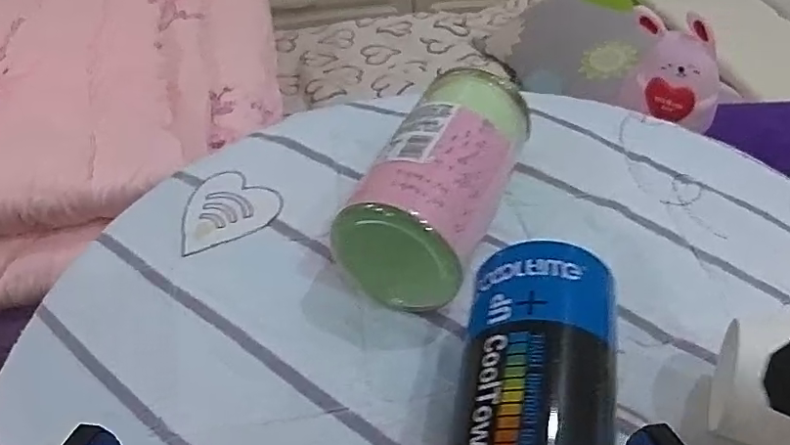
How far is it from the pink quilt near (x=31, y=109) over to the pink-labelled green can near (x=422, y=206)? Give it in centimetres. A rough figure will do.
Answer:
77
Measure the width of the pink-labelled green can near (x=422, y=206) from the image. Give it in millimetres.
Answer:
62
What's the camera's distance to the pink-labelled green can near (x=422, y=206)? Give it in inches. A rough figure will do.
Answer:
10
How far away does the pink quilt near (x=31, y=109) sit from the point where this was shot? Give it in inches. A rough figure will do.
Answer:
31
